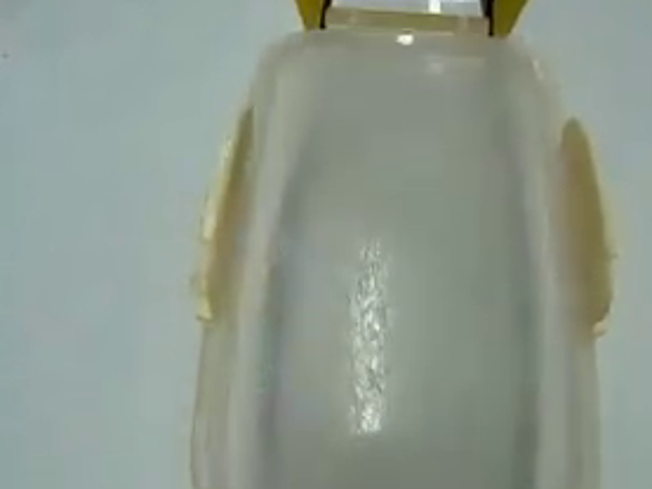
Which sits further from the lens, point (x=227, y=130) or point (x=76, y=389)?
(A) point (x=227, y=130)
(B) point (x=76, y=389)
A

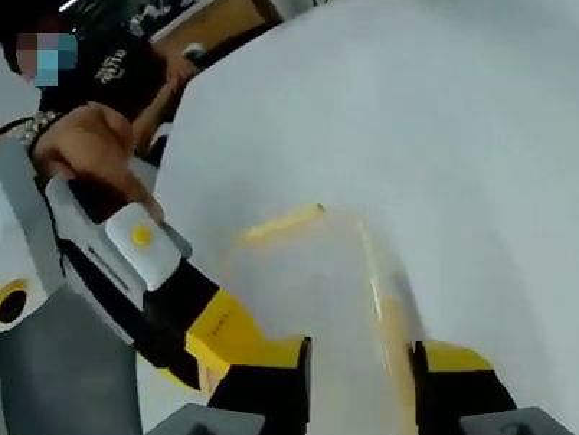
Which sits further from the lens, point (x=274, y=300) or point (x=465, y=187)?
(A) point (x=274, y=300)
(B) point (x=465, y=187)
A

